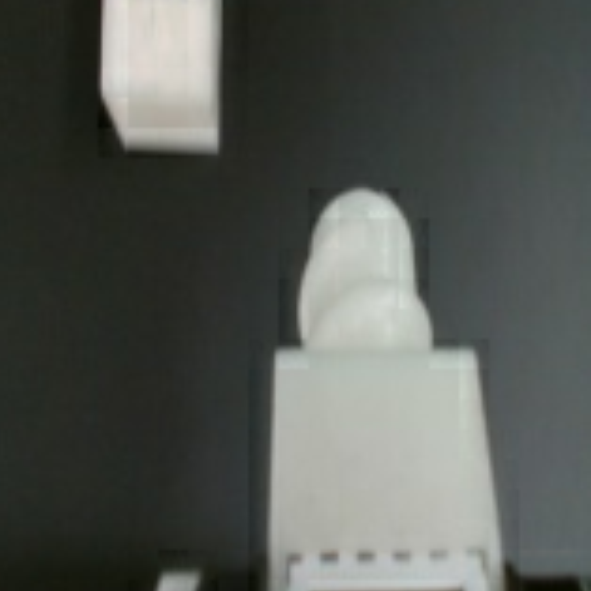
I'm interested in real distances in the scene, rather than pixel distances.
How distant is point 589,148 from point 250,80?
0.398 feet

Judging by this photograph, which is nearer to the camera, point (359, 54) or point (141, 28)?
point (141, 28)

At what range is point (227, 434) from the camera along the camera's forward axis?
193 millimetres

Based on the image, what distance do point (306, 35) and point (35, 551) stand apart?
0.412 ft

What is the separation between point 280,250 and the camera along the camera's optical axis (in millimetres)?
198

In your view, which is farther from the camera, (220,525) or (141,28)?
(220,525)

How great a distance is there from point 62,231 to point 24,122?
0.02 m

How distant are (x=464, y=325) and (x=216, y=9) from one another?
0.10 metres

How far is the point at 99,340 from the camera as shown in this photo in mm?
193

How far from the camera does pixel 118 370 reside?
7.58 inches

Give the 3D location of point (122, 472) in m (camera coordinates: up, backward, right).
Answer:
(-0.031, -0.190, -0.053)

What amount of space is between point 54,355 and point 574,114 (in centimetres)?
18.2

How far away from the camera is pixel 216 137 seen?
0.20 m

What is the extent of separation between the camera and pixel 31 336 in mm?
192

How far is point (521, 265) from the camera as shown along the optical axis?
0.664ft

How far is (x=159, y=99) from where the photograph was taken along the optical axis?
0.572 ft

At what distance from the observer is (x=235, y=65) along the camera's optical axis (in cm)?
20.2

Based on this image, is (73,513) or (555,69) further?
(555,69)

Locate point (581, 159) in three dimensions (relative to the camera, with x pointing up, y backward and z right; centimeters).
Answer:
(2.7, -20.7, 10.3)

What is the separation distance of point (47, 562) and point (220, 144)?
0.295 feet

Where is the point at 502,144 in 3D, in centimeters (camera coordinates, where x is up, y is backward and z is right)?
(3.0, -20.5, 7.3)
